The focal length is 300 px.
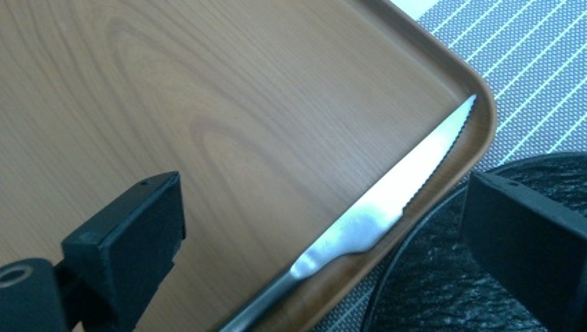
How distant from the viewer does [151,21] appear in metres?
0.183

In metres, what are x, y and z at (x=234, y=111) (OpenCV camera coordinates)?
(-0.032, -0.030, 0.167)

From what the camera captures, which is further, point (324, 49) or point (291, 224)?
point (324, 49)

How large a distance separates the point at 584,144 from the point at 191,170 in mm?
205

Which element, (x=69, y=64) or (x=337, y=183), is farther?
(x=69, y=64)

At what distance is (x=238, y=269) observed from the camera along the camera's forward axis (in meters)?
0.148

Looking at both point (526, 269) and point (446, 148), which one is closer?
point (526, 269)

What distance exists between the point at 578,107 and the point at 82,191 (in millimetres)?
269

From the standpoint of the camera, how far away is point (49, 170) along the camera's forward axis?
0.165m

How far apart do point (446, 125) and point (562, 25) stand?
9.5cm

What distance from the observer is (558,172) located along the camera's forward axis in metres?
0.133

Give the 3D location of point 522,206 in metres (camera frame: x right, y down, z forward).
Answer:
(0.055, 0.010, 0.072)

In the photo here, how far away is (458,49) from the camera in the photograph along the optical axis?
0.558 ft

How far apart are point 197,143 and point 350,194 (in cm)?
8.7

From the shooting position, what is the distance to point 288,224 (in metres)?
0.152

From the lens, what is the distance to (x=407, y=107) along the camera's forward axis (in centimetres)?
16.2

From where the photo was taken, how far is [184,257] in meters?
0.150
